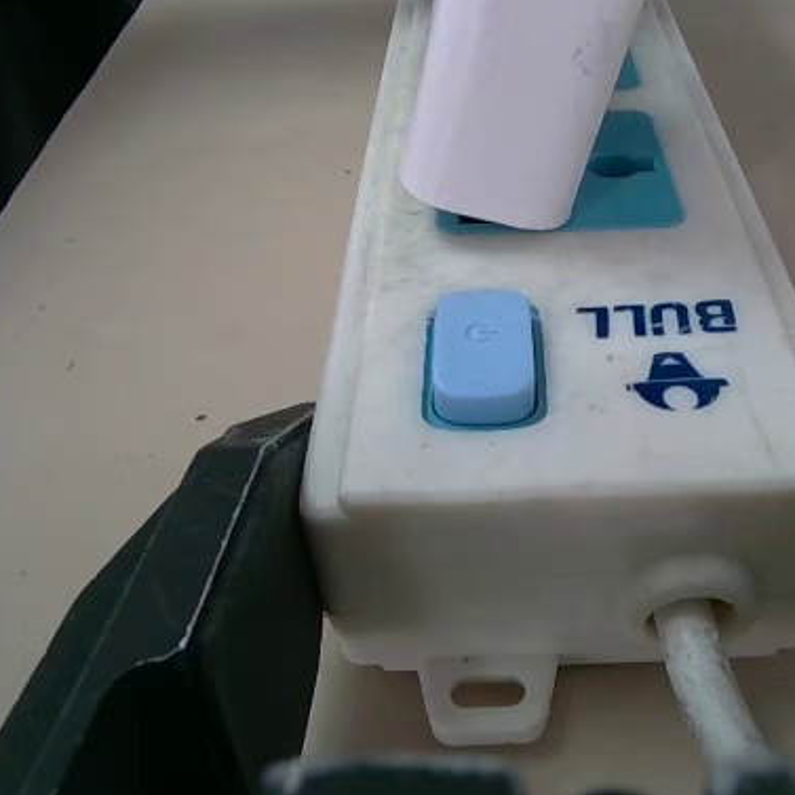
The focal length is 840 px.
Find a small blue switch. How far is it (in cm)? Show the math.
Pixel: (483, 355)
Opposite edges: (429, 358), (536, 358)
Apparent size = 536 - 429 = 107 px
True size: about 1.1 cm
Distance = focal length * true size / apparent size = 840 * 1.1 / 107 = 8.6 cm
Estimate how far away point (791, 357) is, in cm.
8.9
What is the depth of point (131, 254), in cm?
16.9
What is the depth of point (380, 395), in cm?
8.7
